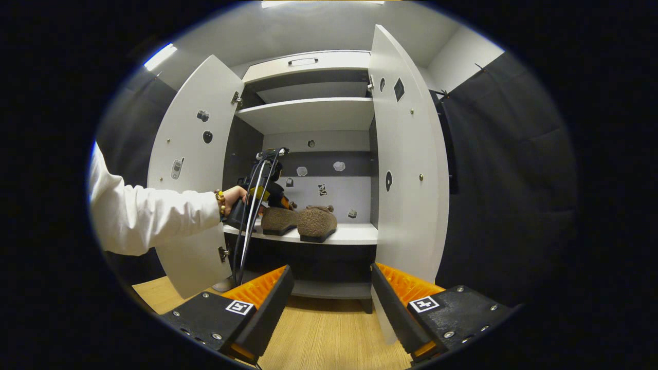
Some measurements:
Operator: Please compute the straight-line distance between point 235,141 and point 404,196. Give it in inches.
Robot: About 22.7 in.
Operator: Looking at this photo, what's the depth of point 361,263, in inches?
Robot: 24.1 in from the camera.
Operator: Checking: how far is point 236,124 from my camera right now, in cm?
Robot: Close to 49.5 cm.
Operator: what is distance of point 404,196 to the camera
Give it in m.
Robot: I'd estimate 0.237 m.
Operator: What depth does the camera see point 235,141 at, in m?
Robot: Roughly 0.508 m from the viewpoint.
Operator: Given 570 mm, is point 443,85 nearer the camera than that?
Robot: No
